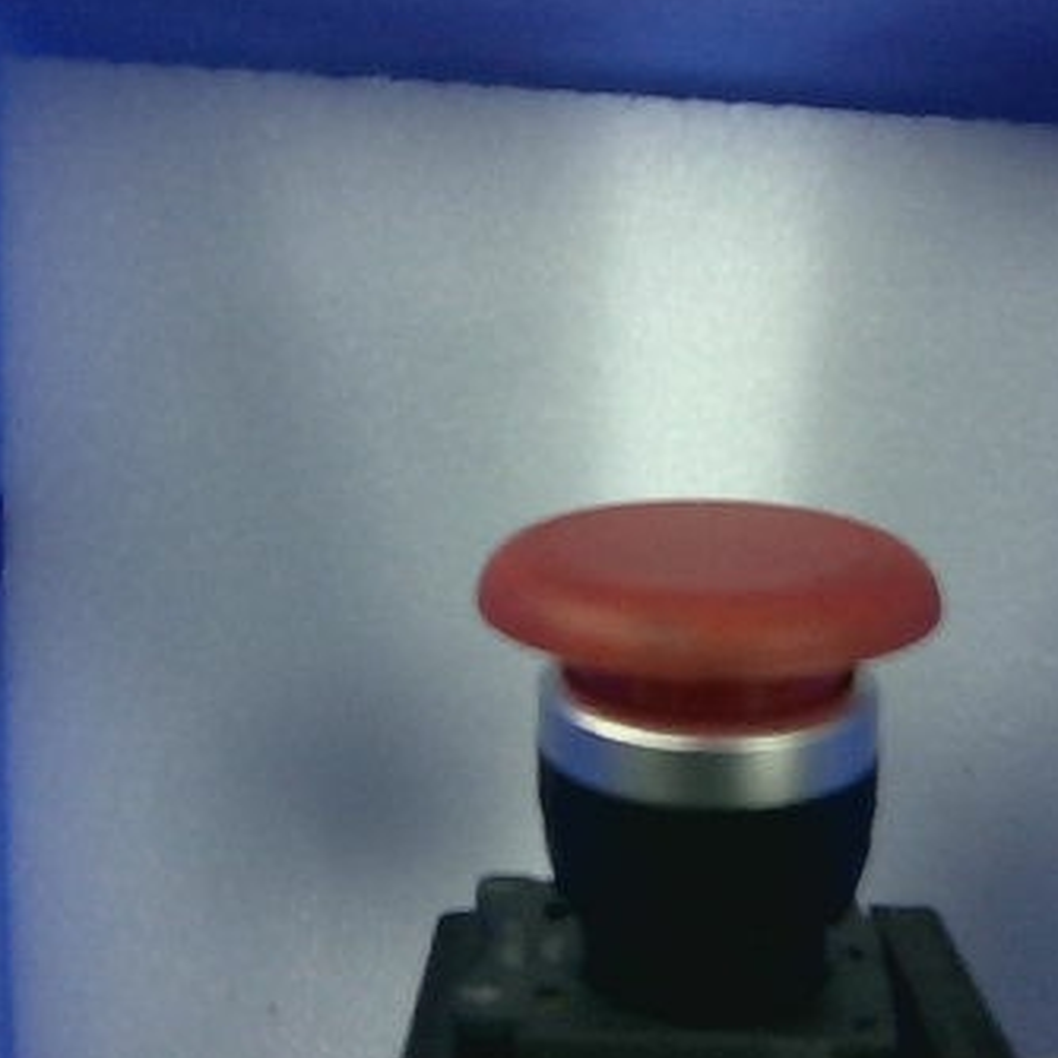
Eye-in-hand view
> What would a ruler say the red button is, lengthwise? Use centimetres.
4.3 cm
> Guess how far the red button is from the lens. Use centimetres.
12.9 cm
